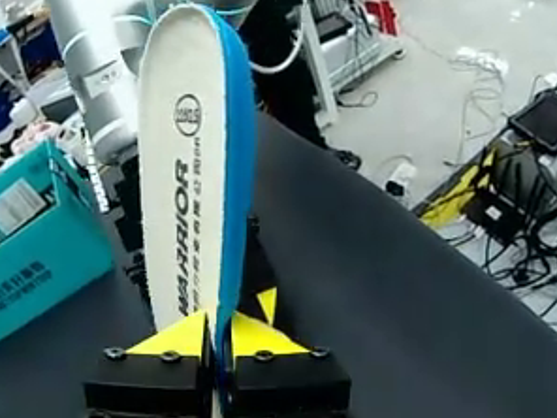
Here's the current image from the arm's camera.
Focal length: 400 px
(1) How much distance separates the camera from pixel (337, 63)? (in centimeters) Reply in plain English.
Solution: 176.8cm.
(2) Can you tell how far pixel (435, 155) is from the camera? (in centimeters) Reply in plain English.
Solution: The camera is 152.8cm from pixel (435, 155).
(3) From the camera, how far is the shoebox at (12, 258)? (in centimeters) Reply in plain English.
Solution: It's about 44.8cm away.
